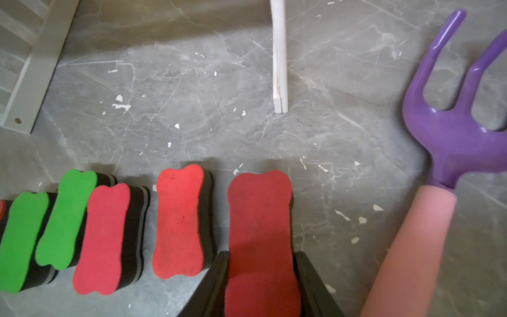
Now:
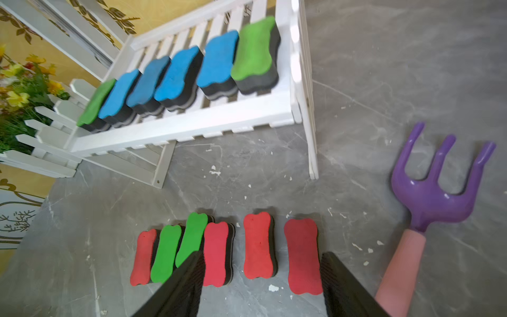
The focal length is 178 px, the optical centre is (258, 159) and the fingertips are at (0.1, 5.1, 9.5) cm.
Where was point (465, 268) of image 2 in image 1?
[501, 241]
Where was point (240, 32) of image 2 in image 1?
out of view
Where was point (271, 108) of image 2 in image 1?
out of view
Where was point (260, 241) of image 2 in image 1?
[184, 214]
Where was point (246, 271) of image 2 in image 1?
[156, 266]
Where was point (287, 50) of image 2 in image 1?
out of view
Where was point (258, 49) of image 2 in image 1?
out of view
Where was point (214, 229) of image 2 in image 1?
[105, 197]
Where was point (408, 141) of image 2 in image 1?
[431, 47]
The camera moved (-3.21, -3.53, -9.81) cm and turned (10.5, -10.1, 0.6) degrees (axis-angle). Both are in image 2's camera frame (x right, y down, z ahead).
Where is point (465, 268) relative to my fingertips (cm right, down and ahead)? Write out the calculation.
Match in image 1: (501, 241)
Lens distortion: small
Corrected for the turn = (501, 241) rotated by (-10.5, 10.1, -0.6) degrees = (675, 323)
Disparity in x = 675 − 465 = 210 px
Pixels from centre = 675 − 258 = 417 px
Depth = (focal length × move right − pixels from centre × move ahead) / disparity = (178 × (-3.21) − 417 × (-9.81)) / 210 = (-571.38 − (-4090.77)) / 210 = 3519.39 / 210 = 16.8 cm
Right of the camera ≈ 19.6 cm
Down from the camera ≈ 9.6 cm
From the fingertips = (right, down, depth) − fingertips = (19.6, 9.6, 16.8) − (0.1, 5.1, 9.5) = (19.5, 4.5, 7.3) cm
Between the fingers? no
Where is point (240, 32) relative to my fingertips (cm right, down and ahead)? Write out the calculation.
Match in image 1: out of view, so can't triangulate
Depth ≈ 18.2 cm
Right of the camera ≈ -1.8 cm
Down from the camera ≈ -12.1 cm
From the fingertips = (right, down, depth) − fingertips = (-1.8, -12.1, 18.2) − (0.1, 5.1, 9.5) = (-1.9, -17.2, 8.7) cm
Between the fingers? no
